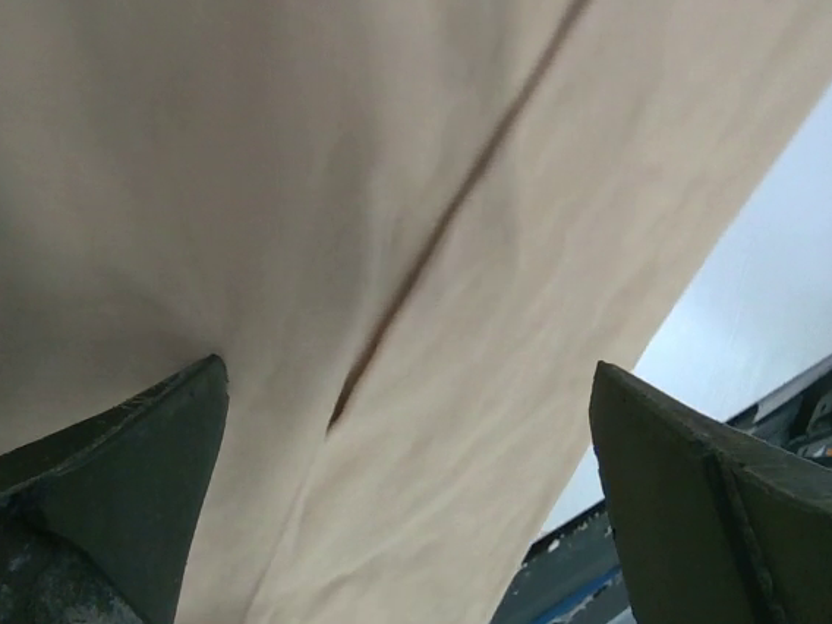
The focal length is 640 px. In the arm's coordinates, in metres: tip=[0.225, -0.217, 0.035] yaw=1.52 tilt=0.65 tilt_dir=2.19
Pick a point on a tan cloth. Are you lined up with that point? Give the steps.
Tan cloth: at (173, 135)
Going straight down, the gripper lands at: (352, 319)
Gap right in the image ≈ -0.039 m
Gap up in the image ≈ 0.055 m
Image right, in the arm's axes = (cos(yaw), sin(yaw)) = (cos(1.52), sin(1.52)) = (0.051, 0.999)
Image up, in the arm's axes = (-sin(yaw), cos(yaw)) = (-0.999, 0.051)
Move = gap right · image right + gap up · image up = -0.039 · (0.051, 0.999) + 0.055 · (-0.999, 0.051) = (-0.057, -0.036) m
Target = tip + move = (0.225, -0.217) + (-0.057, -0.036) = (0.168, -0.253) m
Length of the move = √((-0.057)² + (-0.036)²) = 0.067 m
Lined up (within 0.02 m)? 0.067 ≥ 0.02, so no
